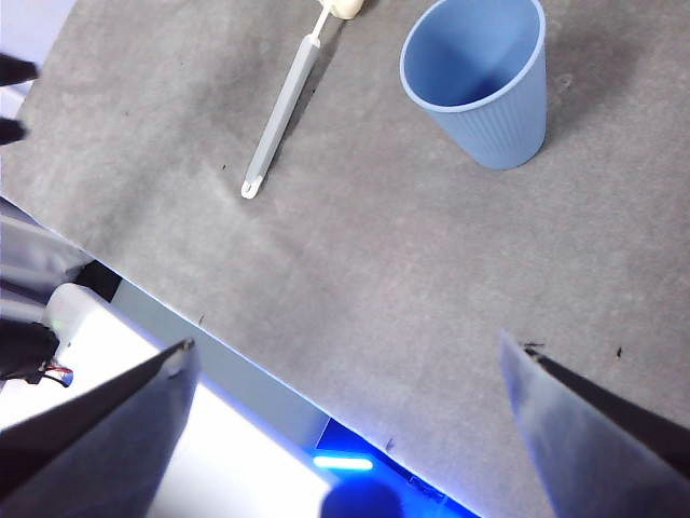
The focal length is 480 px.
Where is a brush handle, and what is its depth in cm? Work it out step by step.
Position in the image: (307, 53)
Edges: (247, 197), (314, 37)
Size in the image = sqrt((314 - 247)^2 + (197 - 37)^2) = 173 px
Real size: about 16.2 cm
Distance from the camera = focal length * real size / size in the image = 480 * 16.2 / 173 = 44.9 cm
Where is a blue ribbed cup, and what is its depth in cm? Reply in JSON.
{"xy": [472, 62], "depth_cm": 33.3}
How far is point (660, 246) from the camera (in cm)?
29.9
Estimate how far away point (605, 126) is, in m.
0.33
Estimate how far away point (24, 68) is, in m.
0.38
